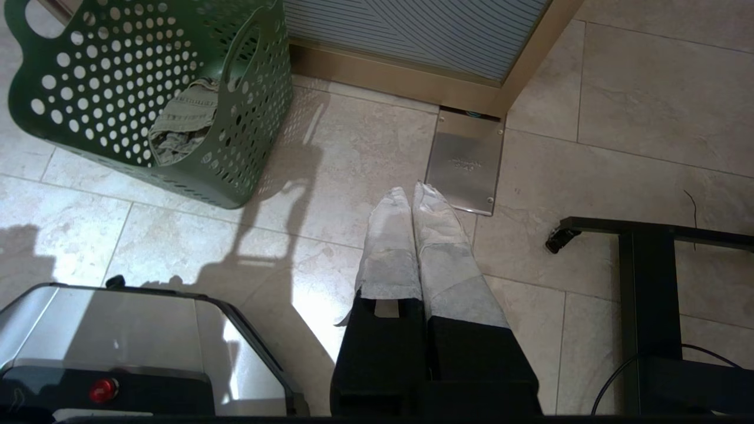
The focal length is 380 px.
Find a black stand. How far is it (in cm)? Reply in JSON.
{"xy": [671, 384], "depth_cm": 57.6}
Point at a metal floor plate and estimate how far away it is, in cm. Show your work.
Position in the image: (467, 145)
Edge pixels: (430, 155), (498, 169)
Apparent size = sqrt((498 - 430)**2 + (169 - 155)**2) = 69 px
True size ~ 15.6 cm
Depth = focal length * true size / apparent size = 380 * 15.6 / 69 = 85.9 cm
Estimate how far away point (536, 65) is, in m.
0.661
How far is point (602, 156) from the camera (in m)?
0.842
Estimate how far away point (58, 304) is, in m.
0.491
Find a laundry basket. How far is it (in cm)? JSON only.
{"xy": [101, 75], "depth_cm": 62.6}
